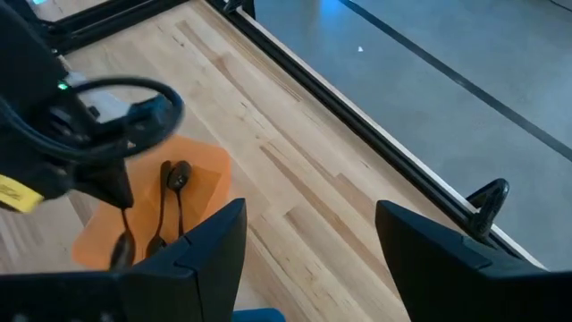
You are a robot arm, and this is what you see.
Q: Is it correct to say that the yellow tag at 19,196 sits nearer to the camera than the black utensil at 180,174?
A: yes
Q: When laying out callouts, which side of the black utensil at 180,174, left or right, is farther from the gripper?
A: left
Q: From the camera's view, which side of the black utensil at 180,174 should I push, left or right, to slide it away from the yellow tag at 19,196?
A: left
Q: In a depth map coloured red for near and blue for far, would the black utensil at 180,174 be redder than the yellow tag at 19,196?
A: no
